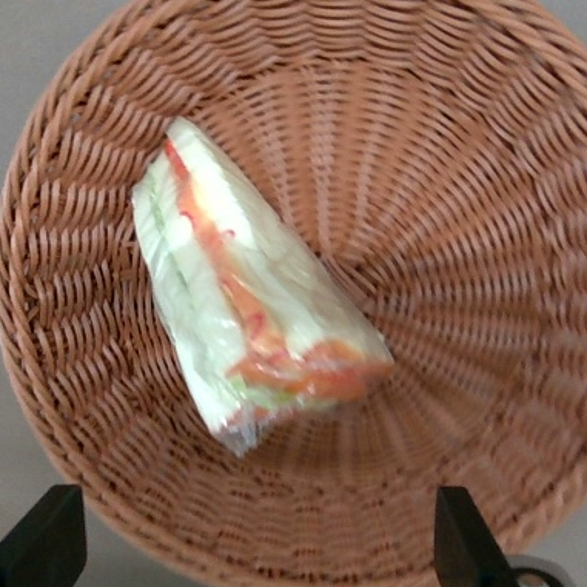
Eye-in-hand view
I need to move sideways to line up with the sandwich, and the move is 0.8 cm left.
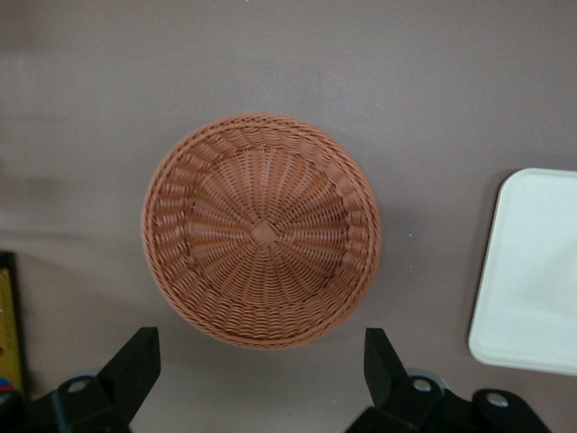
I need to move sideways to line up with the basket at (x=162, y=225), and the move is 15.1 cm left.
